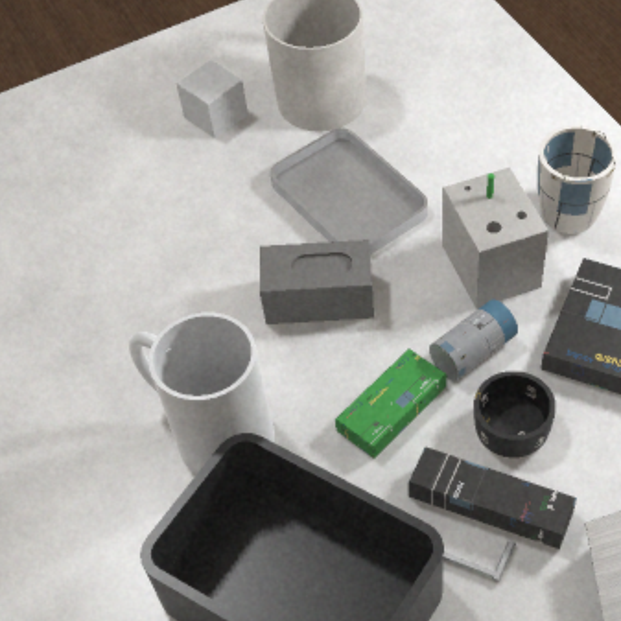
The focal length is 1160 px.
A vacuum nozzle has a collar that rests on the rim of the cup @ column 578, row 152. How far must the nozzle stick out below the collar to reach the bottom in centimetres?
6.5 cm

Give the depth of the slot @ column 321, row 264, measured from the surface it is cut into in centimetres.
0.3 cm

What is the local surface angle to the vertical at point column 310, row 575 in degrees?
90°

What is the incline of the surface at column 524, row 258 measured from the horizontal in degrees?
90°

